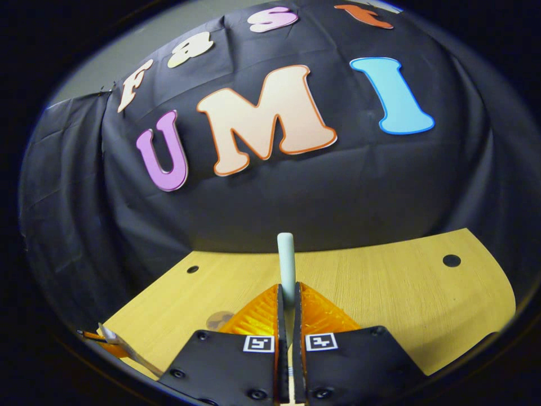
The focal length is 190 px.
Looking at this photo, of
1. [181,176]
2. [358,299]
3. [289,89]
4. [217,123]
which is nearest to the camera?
[358,299]

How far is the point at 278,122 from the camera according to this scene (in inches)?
17.14

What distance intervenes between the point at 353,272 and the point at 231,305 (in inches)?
13.37

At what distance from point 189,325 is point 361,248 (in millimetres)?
561

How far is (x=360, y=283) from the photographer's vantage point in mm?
354

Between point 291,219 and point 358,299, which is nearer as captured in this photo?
point 358,299

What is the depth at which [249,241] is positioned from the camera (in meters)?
0.605

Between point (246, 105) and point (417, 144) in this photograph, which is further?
point (246, 105)

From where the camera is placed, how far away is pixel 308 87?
1.258 feet

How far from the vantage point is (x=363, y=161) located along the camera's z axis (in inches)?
15.77

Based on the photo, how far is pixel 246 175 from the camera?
51.1cm

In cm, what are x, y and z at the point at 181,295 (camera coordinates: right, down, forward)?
(-30.2, 33.7, 47.0)

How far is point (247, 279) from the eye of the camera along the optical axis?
0.505 metres

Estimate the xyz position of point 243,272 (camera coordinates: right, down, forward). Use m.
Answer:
(-0.092, 0.256, 0.552)

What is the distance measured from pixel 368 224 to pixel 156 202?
0.726 meters

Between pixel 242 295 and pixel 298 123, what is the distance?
1.779 feet

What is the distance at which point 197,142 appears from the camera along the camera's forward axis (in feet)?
1.664

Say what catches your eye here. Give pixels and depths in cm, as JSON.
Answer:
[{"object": "toothbrush", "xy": [285, 259], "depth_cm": 13.4}]
